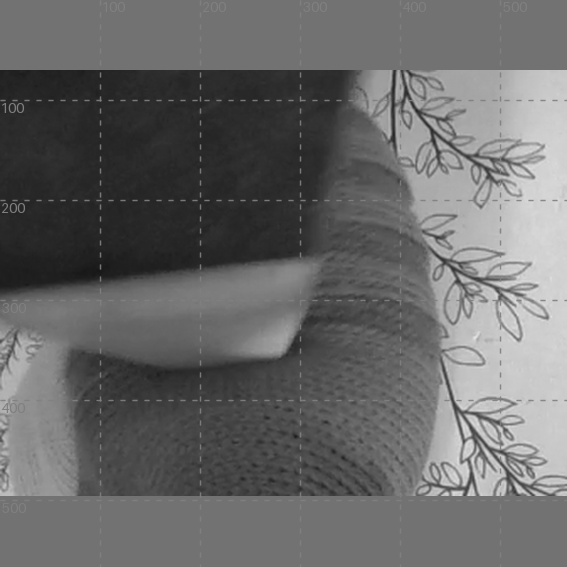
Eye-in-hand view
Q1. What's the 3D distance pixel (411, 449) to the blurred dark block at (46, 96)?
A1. 62 mm.

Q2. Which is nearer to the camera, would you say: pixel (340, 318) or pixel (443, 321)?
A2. Pixel (340, 318).

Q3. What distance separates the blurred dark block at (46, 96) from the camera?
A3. 52 mm.

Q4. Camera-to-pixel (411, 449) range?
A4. 87 mm.

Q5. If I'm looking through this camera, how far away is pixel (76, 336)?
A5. 68 mm.

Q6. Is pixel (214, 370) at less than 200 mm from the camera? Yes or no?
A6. Yes.

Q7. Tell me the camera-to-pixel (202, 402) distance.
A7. 79 mm.

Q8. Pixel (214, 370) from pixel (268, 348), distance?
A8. 9 mm.

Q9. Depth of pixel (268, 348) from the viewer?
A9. 77 mm.

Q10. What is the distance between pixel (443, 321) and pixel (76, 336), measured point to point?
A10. 73 mm.

